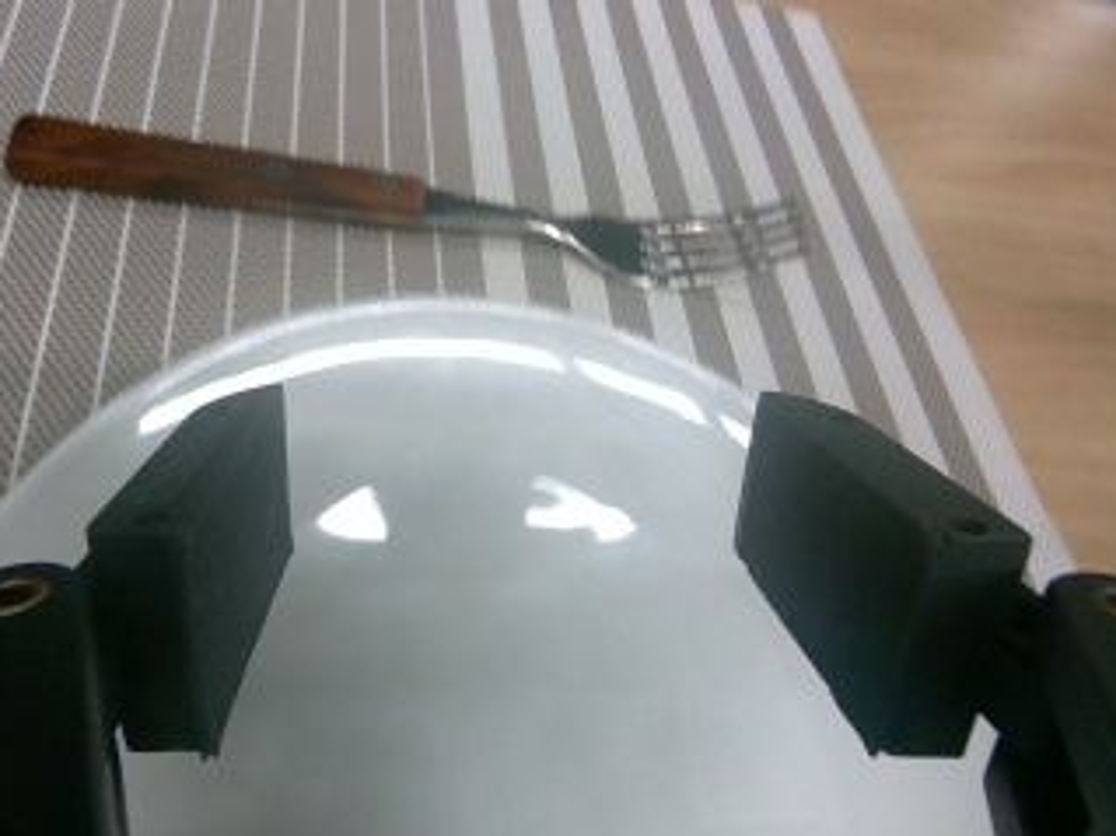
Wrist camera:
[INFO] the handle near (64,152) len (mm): 102
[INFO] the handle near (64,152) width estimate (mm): 15
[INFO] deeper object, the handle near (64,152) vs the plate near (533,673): handle
